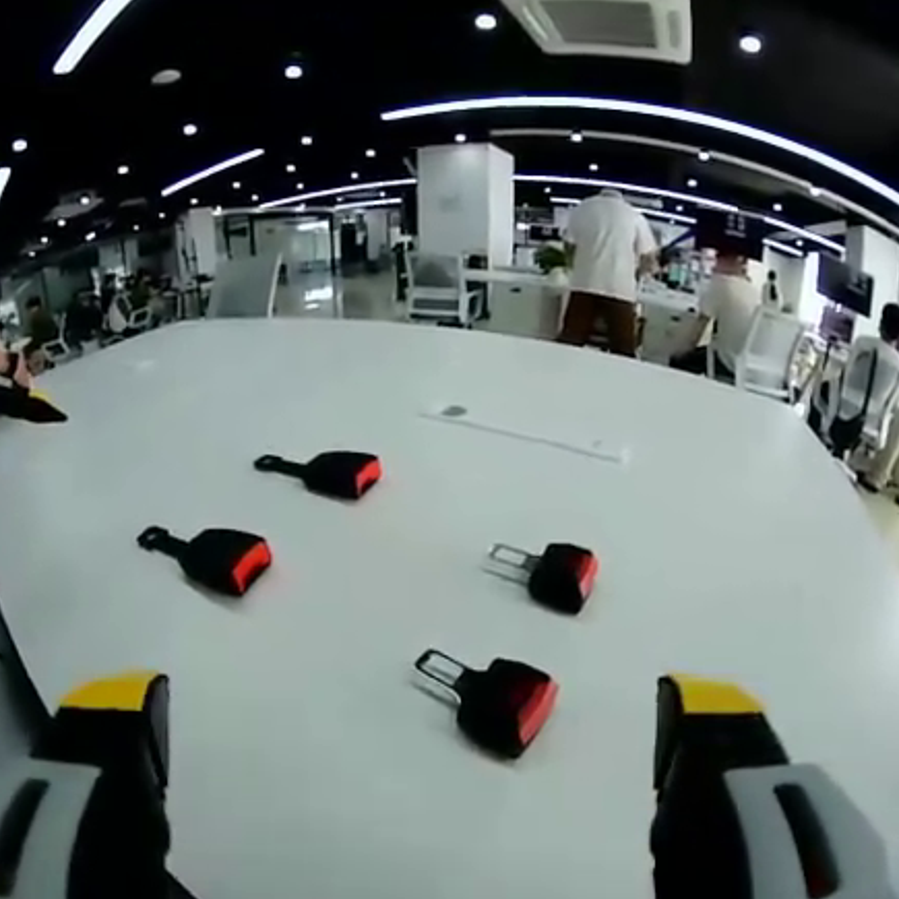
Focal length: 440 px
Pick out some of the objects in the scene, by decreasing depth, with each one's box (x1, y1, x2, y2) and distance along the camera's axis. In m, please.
white pillar: [176, 207, 217, 279]; 5.560 m
white pillar: [417, 145, 515, 267]; 4.729 m
white desk: [463, 267, 568, 339]; 3.103 m
green potted plant: [535, 244, 570, 281]; 3.056 m
white chair: [407, 252, 484, 327]; 3.043 m
white chair: [205, 252, 281, 318]; 1.633 m
black seat belt buckle: [254, 451, 382, 500]; 0.432 m
black seat belt buckle: [136, 527, 273, 597]; 0.312 m
black seat belt buckle: [488, 544, 599, 616]; 0.294 m
black seat belt buckle: [415, 649, 558, 758]; 0.209 m

